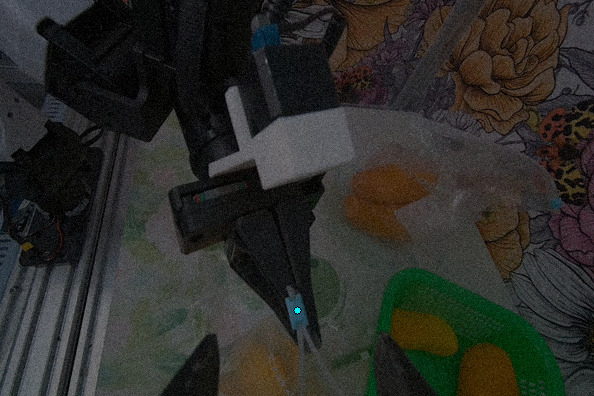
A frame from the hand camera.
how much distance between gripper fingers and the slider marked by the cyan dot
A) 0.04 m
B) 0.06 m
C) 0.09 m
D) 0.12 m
B
